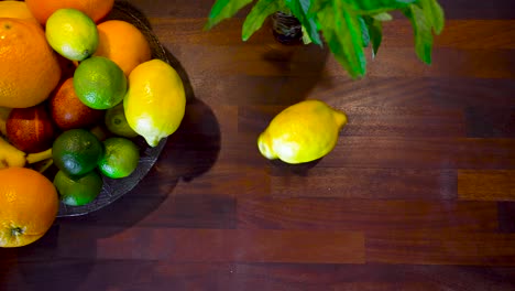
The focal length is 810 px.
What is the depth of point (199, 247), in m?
0.900
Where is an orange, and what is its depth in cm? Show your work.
Pixel: (122, 44)
Edge pixels: (98, 24), (145, 61)
Span in the image = sqrt((145 - 98)^2 + (61 - 24)^2) = 60 px
Actual span ≈ 6.0 cm
Distance from the camera = focal length * actual span / span in the image = 810 * 6.0 / 60 = 81.0 cm
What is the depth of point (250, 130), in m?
0.907
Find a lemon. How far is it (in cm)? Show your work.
Pixel: (302, 132)
Edge pixels: (260, 149), (346, 116)
Span in the image = sqrt((346 - 260)^2 + (149 - 116)^2) = 92 px
Actual span ≈ 9.5 cm
Distance from the camera = focal length * actual span / span in the image = 810 * 9.5 / 92 = 83.6 cm
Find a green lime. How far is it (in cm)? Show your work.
Pixel: (99, 83)
Edge pixels: (79, 64), (120, 101)
Span in the image = sqrt((120 - 79)^2 + (101 - 64)^2) = 55 px
Actual span ≈ 5.2 cm
Distance from the camera = focal length * actual span / span in the image = 810 * 5.2 / 55 = 76.6 cm
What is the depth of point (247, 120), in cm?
90.9
